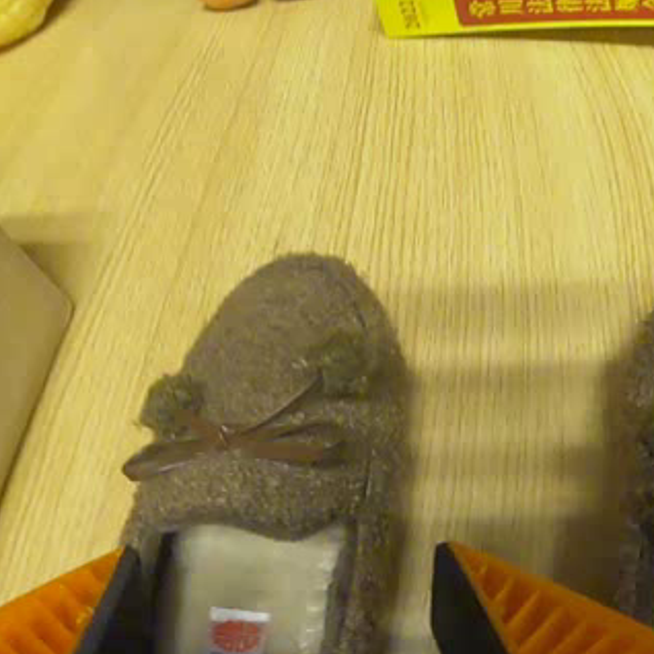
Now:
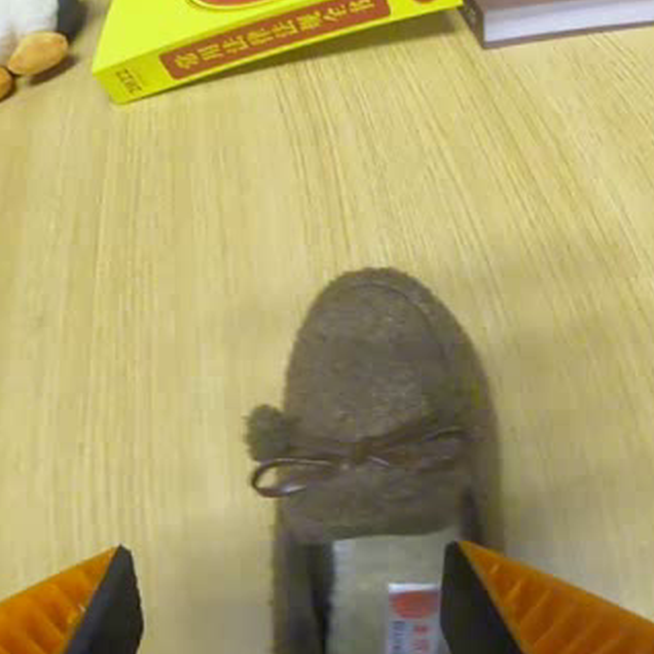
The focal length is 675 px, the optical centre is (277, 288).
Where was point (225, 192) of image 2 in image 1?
[523, 152]
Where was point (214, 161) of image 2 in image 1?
[510, 118]
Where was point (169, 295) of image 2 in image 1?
[449, 250]
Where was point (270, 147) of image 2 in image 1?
[575, 117]
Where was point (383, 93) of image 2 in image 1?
out of view
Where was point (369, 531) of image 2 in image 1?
out of view
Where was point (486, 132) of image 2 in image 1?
out of view
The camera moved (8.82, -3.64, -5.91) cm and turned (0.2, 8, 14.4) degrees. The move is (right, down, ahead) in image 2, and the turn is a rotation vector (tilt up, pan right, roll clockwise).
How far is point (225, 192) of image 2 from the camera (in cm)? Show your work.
Same point in image 1: (523, 152)
Lens distortion: too large to triangulate
Estimated depth: about 40.1 cm
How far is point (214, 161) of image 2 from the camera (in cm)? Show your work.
Same point in image 1: (510, 118)
Lens distortion: too large to triangulate
Estimated depth: about 41.8 cm
